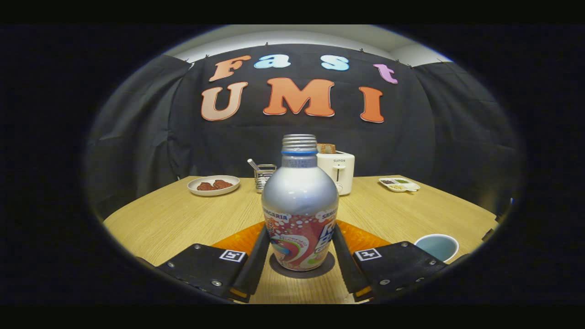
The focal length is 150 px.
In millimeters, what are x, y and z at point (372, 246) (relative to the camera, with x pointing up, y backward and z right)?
(-61, -82, 54)

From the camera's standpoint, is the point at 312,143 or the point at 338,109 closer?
the point at 312,143

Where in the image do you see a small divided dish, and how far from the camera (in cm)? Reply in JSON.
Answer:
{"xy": [399, 184], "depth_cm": 47.4}

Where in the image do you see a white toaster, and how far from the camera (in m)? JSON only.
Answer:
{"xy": [341, 171], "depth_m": 0.382}

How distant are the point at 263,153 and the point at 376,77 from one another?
2.535 feet

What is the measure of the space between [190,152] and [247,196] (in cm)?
57.1

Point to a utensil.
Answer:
(264,175)

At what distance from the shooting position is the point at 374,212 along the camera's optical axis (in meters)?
0.303

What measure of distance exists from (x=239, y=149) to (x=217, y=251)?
2.166ft

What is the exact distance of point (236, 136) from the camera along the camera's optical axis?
65.4 cm

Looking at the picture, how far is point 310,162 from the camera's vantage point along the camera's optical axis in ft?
0.349

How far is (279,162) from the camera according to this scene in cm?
68.1

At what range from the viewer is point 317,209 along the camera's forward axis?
9.7 cm

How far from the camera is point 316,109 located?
2.007ft

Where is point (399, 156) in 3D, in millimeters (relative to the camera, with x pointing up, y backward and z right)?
(84, -664, 557)

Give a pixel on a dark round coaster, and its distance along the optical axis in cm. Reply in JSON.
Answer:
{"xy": [279, 268], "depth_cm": 14.9}

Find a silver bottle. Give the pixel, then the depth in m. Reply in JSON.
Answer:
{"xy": [299, 205], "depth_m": 0.095}

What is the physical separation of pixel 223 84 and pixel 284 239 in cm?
83.0

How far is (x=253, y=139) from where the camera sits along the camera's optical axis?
2.153ft

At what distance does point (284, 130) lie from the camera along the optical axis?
642 millimetres

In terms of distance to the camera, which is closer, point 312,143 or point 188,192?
point 312,143

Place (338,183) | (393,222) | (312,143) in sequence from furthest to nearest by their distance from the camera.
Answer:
(338,183) → (393,222) → (312,143)

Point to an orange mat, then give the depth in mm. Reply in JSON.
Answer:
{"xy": [366, 237], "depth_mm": 96}
